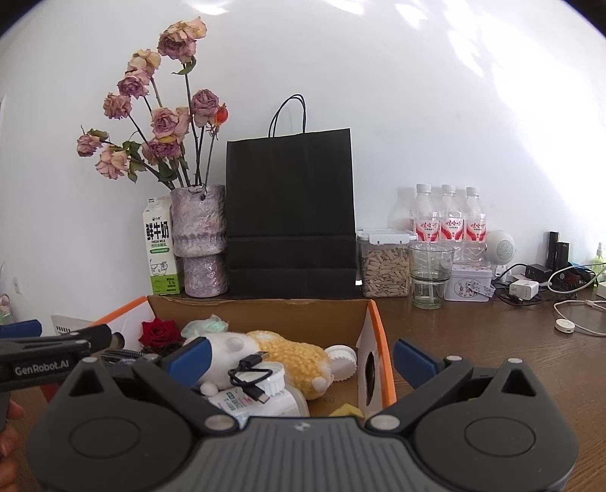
How far does the camera sit from pixel (461, 82), in metres?
0.489

What's the depth of pixel (518, 145) in this frame, in metres?
0.504

What's the depth of pixel (276, 321) in this frame, in metres?
0.356

For pixel (533, 370) and pixel (119, 154), whose distance to the camera is larger?
pixel (119, 154)

What is the distance between the camera and pixel (519, 170), in metres?
0.520

How far into the scene is pixel (380, 195), counting from the camera, in metres?
0.596

Kindly provide the distance between pixel (380, 195) and pixel (276, 321). Report lengths in metres.
0.393

